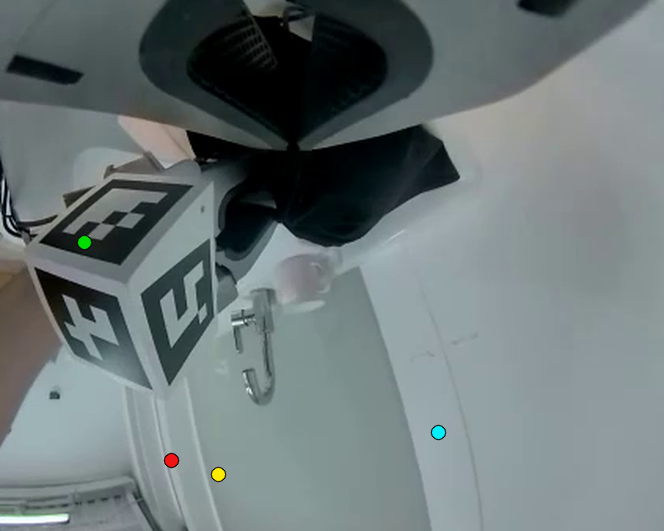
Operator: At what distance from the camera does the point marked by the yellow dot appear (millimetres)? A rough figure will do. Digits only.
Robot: 1048
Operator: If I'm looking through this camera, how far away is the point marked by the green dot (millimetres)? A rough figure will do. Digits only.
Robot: 58
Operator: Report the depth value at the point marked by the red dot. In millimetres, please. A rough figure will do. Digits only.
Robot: 1092
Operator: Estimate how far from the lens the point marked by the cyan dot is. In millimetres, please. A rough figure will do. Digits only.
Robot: 336
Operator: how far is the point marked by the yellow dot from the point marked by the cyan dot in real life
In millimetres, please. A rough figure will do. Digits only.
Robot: 1469
